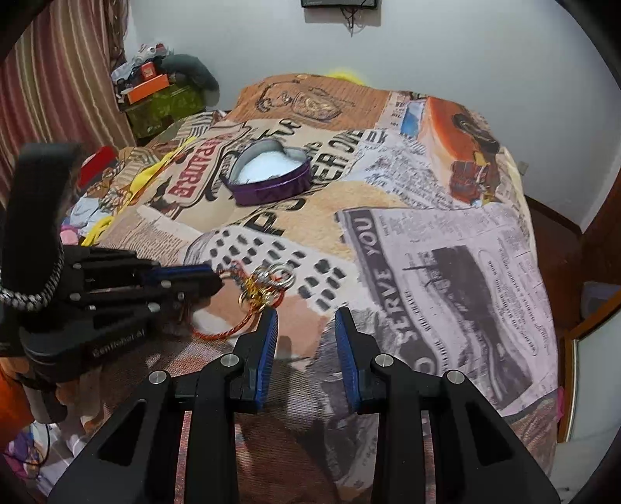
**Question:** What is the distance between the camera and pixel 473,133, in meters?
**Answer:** Maybe 0.439 m.

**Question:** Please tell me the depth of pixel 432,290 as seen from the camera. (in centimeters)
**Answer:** Depth: 18.5 cm.

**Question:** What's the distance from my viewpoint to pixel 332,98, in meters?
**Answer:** The camera is 0.573 m from pixel 332,98.

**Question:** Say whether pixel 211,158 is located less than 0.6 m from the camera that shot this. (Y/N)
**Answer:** Y

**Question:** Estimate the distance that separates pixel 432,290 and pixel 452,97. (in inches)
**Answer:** About 53.7 in apart.

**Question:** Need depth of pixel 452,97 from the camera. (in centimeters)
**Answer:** 90.9 cm.

